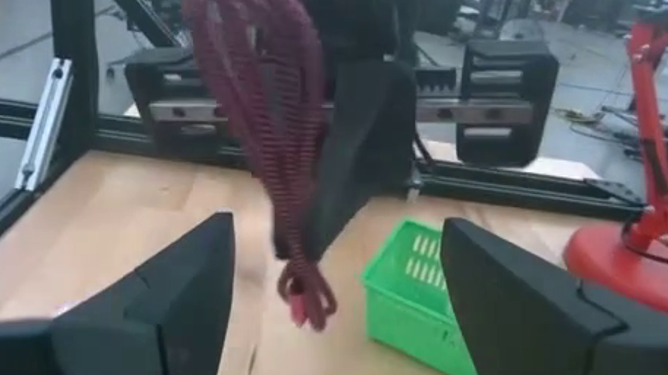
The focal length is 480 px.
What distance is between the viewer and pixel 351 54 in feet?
0.685

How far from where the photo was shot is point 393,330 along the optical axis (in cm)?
36.0

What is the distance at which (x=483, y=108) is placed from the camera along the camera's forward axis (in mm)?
194

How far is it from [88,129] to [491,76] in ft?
1.665

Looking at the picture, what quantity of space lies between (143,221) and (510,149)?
36.2 centimetres

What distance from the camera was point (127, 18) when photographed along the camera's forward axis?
19.81 inches

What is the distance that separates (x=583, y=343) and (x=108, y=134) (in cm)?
59.2

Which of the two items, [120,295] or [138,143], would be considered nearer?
[120,295]

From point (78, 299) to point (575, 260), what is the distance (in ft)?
1.558

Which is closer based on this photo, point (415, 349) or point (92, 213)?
point (415, 349)

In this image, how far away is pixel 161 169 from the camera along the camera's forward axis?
0.545m

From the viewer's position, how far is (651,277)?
18.93 inches

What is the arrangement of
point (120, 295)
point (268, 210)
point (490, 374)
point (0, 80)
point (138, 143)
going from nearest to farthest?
point (120, 295) → point (490, 374) → point (268, 210) → point (138, 143) → point (0, 80)

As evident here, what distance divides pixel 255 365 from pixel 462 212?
347 millimetres

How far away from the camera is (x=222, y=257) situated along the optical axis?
0.287ft

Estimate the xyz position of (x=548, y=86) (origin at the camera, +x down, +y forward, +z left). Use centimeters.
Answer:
(-3.9, 18.6, -8.3)

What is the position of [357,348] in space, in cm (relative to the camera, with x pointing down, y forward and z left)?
(12.1, 36.6, -1.7)

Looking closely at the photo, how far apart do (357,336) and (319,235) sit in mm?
247

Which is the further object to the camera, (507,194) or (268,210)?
(507,194)

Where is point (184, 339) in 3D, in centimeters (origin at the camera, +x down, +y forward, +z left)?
(2.2, 6.9, 2.2)

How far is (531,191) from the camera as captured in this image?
642 millimetres

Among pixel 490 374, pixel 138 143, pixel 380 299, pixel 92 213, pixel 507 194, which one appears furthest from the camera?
pixel 507 194

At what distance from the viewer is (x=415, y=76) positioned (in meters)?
0.196
